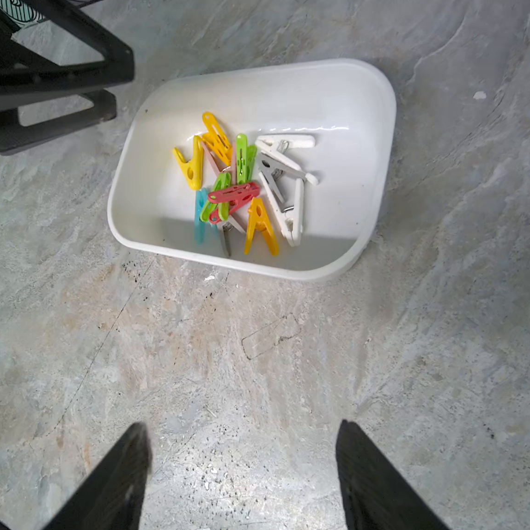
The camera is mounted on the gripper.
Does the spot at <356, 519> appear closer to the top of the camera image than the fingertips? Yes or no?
No.

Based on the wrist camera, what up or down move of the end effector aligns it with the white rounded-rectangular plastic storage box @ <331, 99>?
3.4 inches up.

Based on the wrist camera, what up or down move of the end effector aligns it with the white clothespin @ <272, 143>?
1.8 inches up.

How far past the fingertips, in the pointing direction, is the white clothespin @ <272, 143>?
10.8 inches.

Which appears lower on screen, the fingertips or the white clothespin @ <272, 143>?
The fingertips.

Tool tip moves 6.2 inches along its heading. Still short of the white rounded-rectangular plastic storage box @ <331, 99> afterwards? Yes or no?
Yes.

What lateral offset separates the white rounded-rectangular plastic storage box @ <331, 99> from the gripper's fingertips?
3.1 inches to the right.

